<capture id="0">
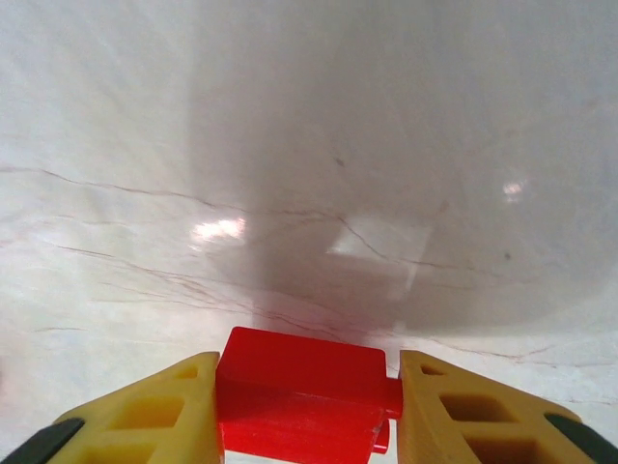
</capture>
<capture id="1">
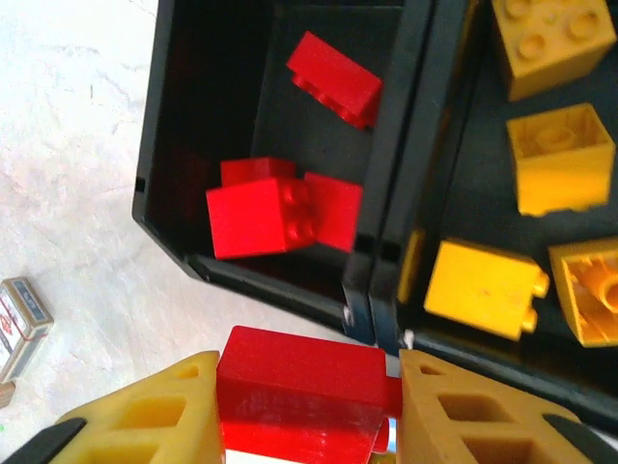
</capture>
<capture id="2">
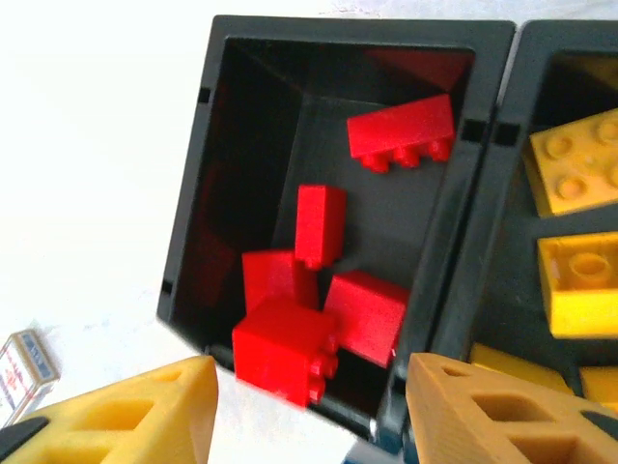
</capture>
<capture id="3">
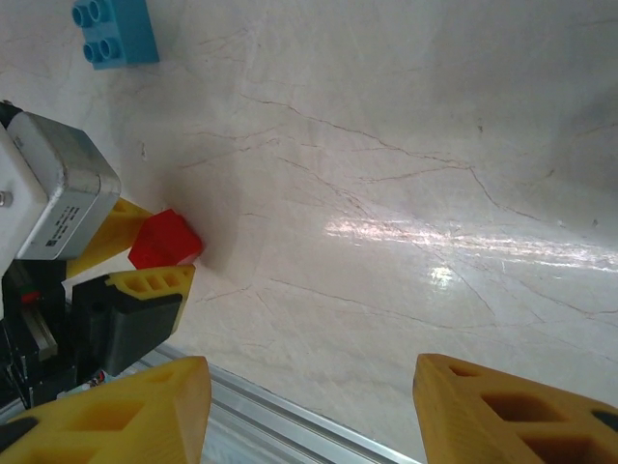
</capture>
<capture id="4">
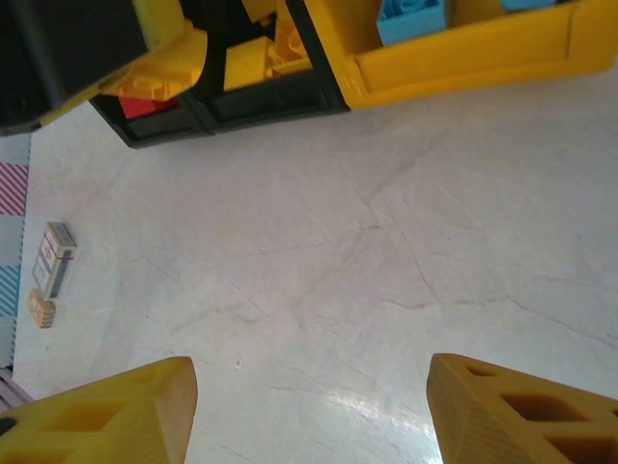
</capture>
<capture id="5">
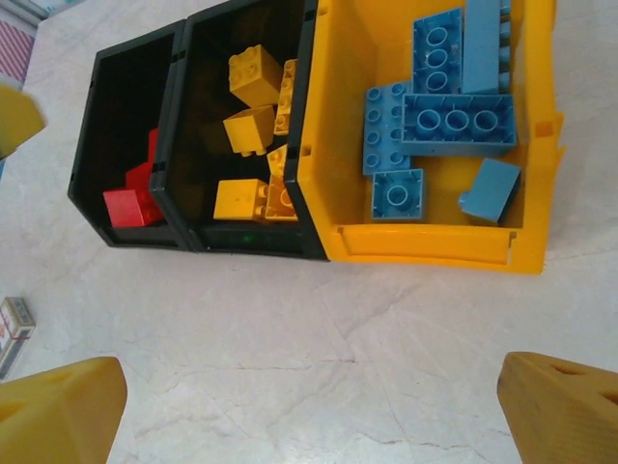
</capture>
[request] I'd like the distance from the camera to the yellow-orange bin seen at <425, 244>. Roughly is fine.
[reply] About 21 centimetres.
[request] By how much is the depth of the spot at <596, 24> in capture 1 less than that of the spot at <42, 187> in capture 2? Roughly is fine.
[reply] 22 centimetres.
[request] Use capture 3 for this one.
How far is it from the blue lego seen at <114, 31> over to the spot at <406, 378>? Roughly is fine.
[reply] About 22 centimetres.
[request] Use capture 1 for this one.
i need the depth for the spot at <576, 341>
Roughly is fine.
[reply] About 17 centimetres.
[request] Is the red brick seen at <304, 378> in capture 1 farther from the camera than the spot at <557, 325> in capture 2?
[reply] No.
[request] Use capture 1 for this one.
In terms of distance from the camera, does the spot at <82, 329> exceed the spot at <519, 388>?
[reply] Yes.
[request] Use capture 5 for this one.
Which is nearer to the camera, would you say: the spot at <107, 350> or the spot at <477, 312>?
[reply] The spot at <477, 312>.
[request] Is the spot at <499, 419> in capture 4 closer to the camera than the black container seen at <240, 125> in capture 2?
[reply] Yes.
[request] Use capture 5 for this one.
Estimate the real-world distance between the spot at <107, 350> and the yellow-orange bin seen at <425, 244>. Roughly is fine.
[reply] About 35 centimetres.
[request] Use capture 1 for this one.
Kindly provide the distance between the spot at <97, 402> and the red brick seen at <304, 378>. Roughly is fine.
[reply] About 4 centimetres.
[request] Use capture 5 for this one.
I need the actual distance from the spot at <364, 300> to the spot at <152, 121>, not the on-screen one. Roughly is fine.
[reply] About 28 centimetres.
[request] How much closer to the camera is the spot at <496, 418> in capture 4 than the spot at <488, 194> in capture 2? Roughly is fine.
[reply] 6 centimetres.
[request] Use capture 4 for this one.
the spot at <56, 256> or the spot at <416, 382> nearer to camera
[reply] The spot at <416, 382>.
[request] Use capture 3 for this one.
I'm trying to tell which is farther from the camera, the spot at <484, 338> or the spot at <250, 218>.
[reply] The spot at <250, 218>.
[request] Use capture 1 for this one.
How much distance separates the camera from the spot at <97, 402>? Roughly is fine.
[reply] About 7 centimetres.
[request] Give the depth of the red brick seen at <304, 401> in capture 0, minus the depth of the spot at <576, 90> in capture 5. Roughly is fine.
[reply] -14 centimetres.
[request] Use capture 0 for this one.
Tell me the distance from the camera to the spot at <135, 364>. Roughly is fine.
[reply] About 13 centimetres.
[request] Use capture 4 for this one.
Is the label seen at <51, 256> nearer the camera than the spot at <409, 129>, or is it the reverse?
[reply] The spot at <409, 129>.
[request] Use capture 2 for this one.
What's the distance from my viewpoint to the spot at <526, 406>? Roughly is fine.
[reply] About 7 centimetres.
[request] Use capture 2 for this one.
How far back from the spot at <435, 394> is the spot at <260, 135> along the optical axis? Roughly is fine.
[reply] About 12 centimetres.
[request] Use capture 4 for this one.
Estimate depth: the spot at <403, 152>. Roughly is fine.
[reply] About 23 centimetres.
